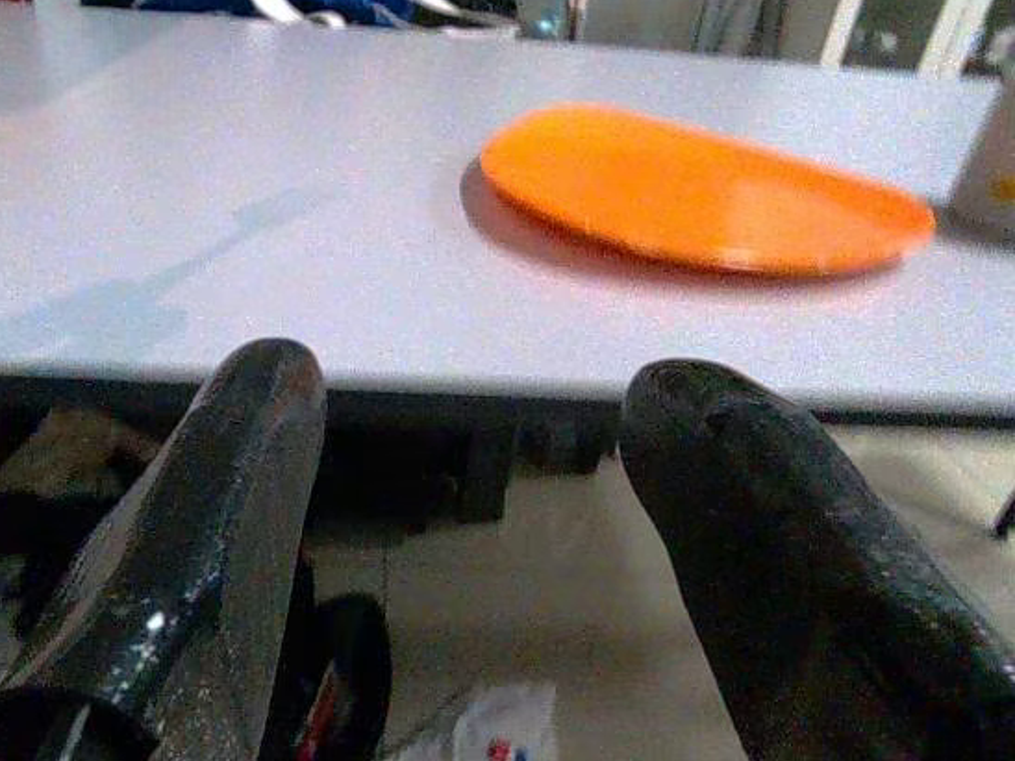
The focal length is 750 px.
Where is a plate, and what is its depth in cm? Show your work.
Position in the image: (852, 221)
Edge pixels: (489, 144), (904, 254)
Span in pixels = √((904 − 489)² + (254 − 144)²) = 429 px
Real span ≈ 19.4 cm
Distance from the camera = focal length × real span / span in pixels = 750 × 19.4 / 429 = 33.9 cm
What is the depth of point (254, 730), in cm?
6.9
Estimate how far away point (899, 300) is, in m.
0.295
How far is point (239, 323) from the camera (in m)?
0.241
